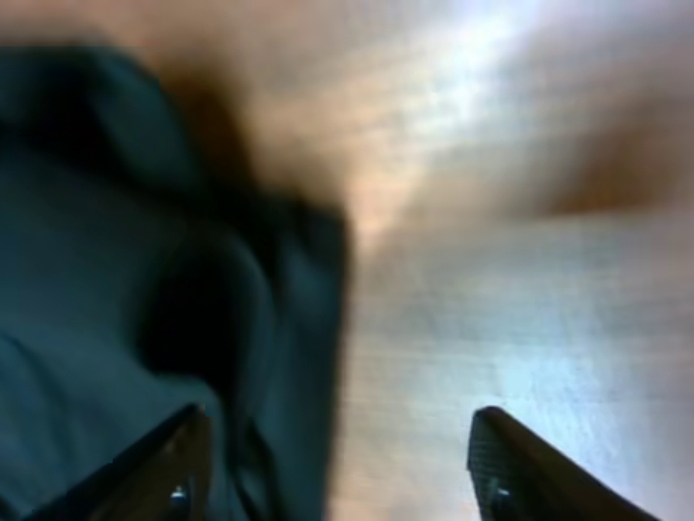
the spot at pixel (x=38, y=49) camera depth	156 mm
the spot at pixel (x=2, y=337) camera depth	211 mm
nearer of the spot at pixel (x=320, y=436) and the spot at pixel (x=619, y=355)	The spot at pixel (x=619, y=355)
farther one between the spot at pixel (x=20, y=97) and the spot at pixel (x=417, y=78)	The spot at pixel (x=20, y=97)
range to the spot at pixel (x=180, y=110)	154 mm
